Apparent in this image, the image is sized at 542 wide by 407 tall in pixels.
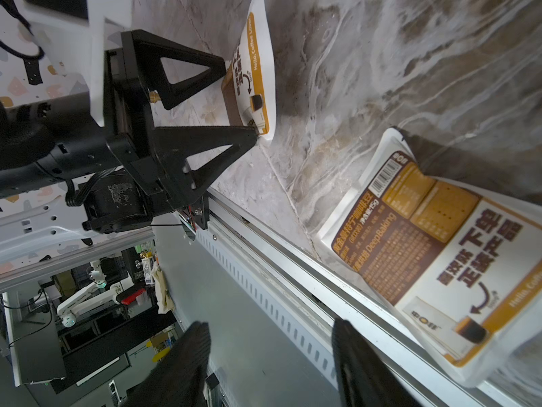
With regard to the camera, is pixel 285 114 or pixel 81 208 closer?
pixel 285 114

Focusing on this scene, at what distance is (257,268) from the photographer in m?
0.306

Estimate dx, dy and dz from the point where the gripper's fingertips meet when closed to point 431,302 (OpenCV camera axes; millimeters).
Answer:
(88, 1, 30)

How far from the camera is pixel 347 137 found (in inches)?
6.78

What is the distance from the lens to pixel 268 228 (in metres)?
0.274

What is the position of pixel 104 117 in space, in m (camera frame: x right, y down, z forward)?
(-0.111, -0.053, 0.152)

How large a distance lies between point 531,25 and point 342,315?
21.5cm

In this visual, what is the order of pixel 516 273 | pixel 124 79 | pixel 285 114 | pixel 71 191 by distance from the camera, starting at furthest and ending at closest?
1. pixel 71 191
2. pixel 285 114
3. pixel 124 79
4. pixel 516 273

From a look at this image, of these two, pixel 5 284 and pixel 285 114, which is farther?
pixel 5 284

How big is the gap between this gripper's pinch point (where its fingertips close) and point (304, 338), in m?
0.204

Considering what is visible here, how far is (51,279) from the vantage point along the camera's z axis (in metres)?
0.721

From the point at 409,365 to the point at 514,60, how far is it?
19.6 centimetres

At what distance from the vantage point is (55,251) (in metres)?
0.605

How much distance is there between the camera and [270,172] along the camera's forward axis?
248 millimetres

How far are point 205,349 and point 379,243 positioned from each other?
0.110 meters

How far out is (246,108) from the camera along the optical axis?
0.198 metres

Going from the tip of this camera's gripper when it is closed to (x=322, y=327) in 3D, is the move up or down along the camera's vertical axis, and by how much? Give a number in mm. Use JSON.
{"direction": "down", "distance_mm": 71}

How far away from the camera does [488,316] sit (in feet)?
0.372

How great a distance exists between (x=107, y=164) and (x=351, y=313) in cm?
25.3

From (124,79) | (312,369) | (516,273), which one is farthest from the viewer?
(312,369)

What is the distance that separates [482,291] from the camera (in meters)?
0.113

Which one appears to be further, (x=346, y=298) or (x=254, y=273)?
(x=254, y=273)

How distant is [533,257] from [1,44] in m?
0.789

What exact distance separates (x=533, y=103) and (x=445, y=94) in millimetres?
35

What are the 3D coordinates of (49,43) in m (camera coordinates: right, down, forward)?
(-0.143, -0.096, 0.146)

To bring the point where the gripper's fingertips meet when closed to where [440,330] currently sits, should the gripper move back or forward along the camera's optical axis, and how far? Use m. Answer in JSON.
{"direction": "forward", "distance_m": 0.030}

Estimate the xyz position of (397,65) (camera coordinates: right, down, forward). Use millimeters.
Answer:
(77, -78, 138)
